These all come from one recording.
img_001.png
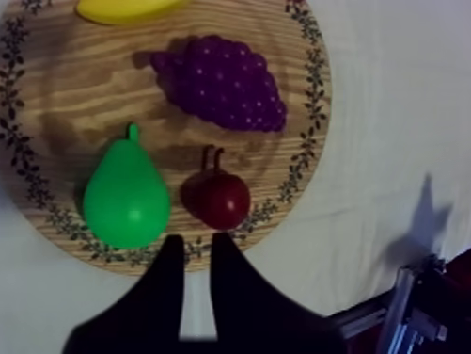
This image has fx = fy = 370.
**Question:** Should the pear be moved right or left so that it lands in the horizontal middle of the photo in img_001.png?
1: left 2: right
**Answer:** 2

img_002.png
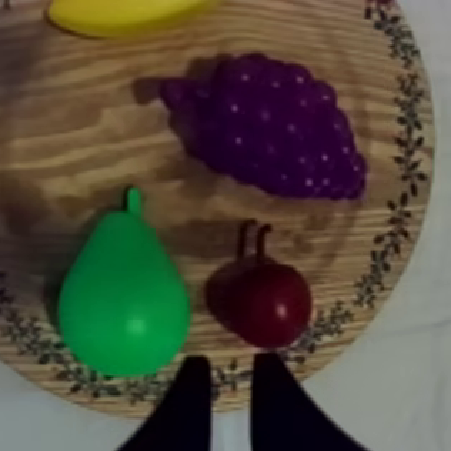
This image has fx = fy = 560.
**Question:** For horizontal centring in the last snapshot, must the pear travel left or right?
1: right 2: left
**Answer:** 1

